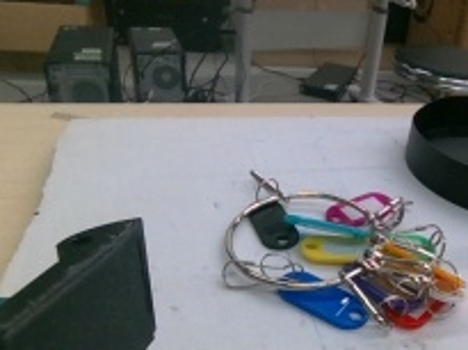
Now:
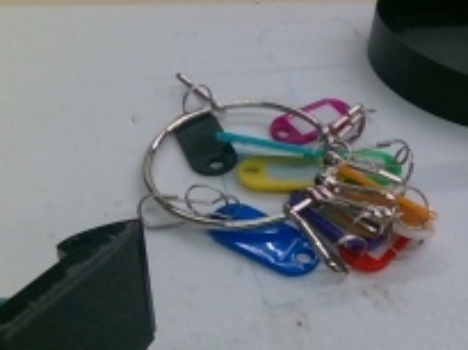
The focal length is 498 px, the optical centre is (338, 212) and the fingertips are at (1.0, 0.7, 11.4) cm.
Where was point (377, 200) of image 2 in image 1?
[416, 270]
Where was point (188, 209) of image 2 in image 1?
[261, 273]
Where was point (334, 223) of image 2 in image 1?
[380, 288]
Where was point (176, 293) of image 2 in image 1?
[253, 338]
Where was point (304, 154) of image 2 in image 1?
[354, 235]
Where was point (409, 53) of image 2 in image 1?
[442, 157]
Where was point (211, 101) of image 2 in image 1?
[278, 192]
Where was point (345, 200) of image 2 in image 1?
[389, 269]
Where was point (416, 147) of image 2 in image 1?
[448, 231]
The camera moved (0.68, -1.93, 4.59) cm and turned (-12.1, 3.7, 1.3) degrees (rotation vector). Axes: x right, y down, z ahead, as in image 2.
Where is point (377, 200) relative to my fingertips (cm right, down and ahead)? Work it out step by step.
Same point in image 1: (416, 270)
Lens distortion: small
Without the rotation = (416, 270) rotated by (12.1, -3.7, -1.3) degrees = (383, 163)
Shift in y = 163 - 200 = -37 px
Pixels from centre = 163 - 212 = -49 px
Depth = (focal length * move down - pixels from centre * move ahead) / shift = (498 * (-1.93) - (-49) * 4.59) / (-37) = (-961.14 - (-224.91)) / (-37) = -736.23 / (-37) = 19.9 cm
Right of the camera = (x - centre x) * depth / focal length = (377 - 338) * 19.9 / 498 = 1.6 cm
Down from the camera = (y - centre y) * depth / focal length = (200 - 212) * 19.9 / 498 = -0.5 cm
Offset = (right, down, depth) - fingertips = (1.6, -0.5, 19.9) - (1.0, 0.7, 11.4) = (0.6, -1.2, 8.5) cm
If I closed now, would that point be between the fingertips? no
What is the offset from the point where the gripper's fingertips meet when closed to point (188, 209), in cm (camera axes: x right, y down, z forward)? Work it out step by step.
Same point in image 1: (261, 273)
Lens distortion: small
Without the rotation = (261, 273) rotated by (12.1, -3.7, -1.3) degrees = (228, 170)
Shift in x = 228 - 188 = 40 px
Pixels from centre = 228 - 338 = -110 px
Depth = (focal length * move right - pixels from centre * move ahead) / shift = (498 * 0.68 - (-110) * 4.59) / 40 = (338.64 - (-504.9)) / 40 = 843.54 / 40 = 21.1 cm
Right of the camera = (x - centre x) * depth / focal length = (188 - 338) * 21.1 / 498 = -6.4 cm
Down from the camera = (y - centre y) * depth / focal length = (209 - 212) * 21.1 / 498 = -0.1 cm
Offset = (right, down, depth) - fingertips = (-6.4, -0.1, 21.1) - (1.0, 0.7, 11.4) = (-7.4, -0.8, 9.7) cm
If I closed now, would that point be between the fingertips? no
